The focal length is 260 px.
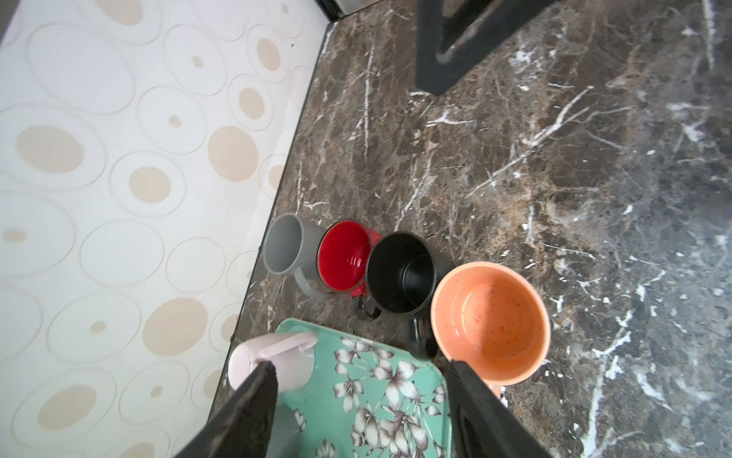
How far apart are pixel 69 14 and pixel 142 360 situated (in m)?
0.499

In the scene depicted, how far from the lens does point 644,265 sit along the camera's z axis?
9.13 inches

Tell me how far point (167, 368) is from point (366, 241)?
17.87 inches

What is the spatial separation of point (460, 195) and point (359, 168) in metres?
0.188

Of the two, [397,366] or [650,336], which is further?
[397,366]

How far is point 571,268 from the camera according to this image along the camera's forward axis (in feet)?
0.854

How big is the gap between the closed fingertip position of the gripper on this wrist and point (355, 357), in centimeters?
29.6

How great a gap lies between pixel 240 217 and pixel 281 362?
0.326 meters

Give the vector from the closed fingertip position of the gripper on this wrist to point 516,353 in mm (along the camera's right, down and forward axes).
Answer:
(157, 67, 167)

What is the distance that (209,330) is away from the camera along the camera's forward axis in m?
0.539

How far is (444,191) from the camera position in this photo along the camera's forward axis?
35.7cm

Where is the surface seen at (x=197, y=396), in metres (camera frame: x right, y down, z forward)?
(-0.345, 0.323, 0.531)

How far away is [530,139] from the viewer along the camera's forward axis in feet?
1.022

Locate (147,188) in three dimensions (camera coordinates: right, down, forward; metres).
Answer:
(-0.366, -0.065, 0.433)

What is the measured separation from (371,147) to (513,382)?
37.2 centimetres

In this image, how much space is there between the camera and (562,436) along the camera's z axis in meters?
0.234

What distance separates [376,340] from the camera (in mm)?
358

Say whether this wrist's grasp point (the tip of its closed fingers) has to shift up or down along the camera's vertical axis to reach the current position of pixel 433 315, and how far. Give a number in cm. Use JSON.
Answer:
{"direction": "down", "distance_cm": 2.3}

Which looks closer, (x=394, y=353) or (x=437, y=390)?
(x=437, y=390)

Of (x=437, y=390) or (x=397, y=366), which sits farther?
(x=397, y=366)

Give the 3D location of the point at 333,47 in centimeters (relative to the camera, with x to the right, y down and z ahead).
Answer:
(-7.1, -39.9, 59.9)

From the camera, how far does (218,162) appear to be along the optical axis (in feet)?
1.695

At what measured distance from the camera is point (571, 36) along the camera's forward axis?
0.315 metres

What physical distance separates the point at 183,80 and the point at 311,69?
1.008 ft

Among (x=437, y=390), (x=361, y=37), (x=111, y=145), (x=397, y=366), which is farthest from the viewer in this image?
(x=361, y=37)

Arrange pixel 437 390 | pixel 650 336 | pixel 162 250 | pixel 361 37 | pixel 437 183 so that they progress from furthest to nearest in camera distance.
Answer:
pixel 361 37 > pixel 162 250 > pixel 437 183 > pixel 437 390 > pixel 650 336

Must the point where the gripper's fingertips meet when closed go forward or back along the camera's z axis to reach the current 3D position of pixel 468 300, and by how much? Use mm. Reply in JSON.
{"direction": "forward", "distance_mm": 203}
